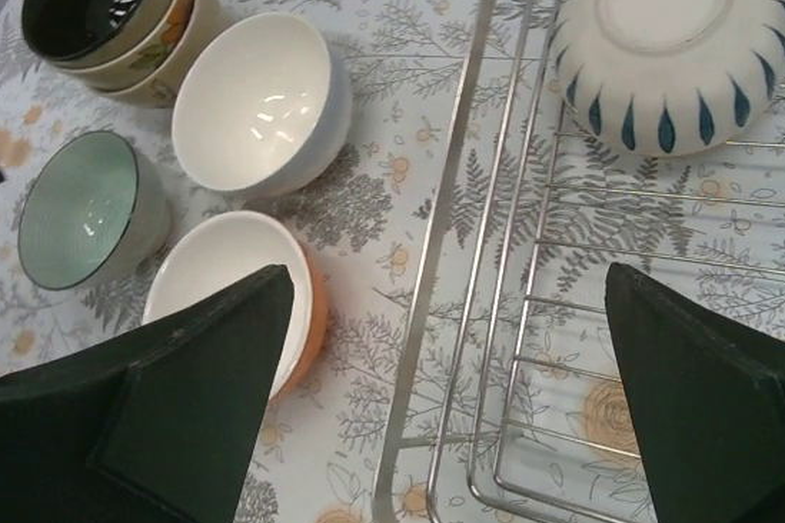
the pale green bowl located at (97, 217)–the dish rack located at (774, 227) distance (centimeters): 45.2
further back: the pale green bowl located at (97, 217) or the dish rack: pale green bowl
the white bowl located at (262, 106) est. width (centimeters): 11.8
